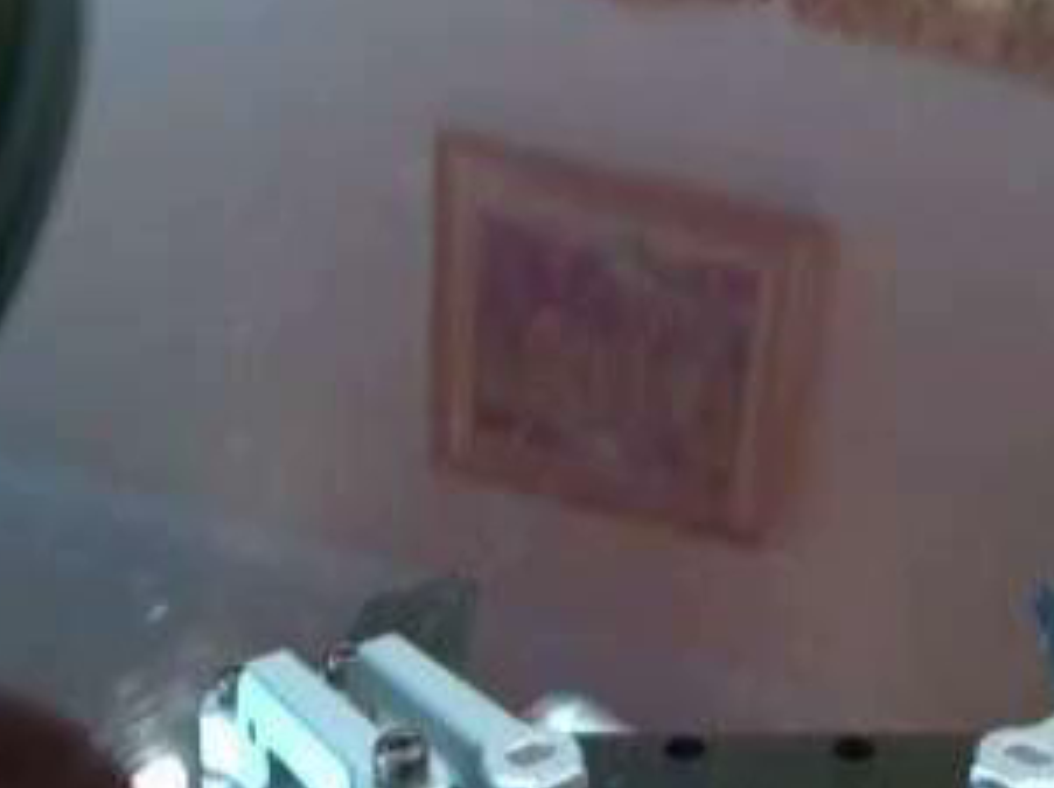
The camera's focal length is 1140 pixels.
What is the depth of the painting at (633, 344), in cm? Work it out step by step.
Actual size ≈ 15.8 cm
Edge pixels: (435, 298), (810, 386)
Apparent size = √((810 − 435)² + (386 − 298)²) = 385 px
Depth = focal length × actual size ÷ apparent size = 1140 × 15.8 ÷ 385 = 46.8 cm
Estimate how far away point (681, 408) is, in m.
0.447
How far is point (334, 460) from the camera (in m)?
0.402
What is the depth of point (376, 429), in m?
0.416
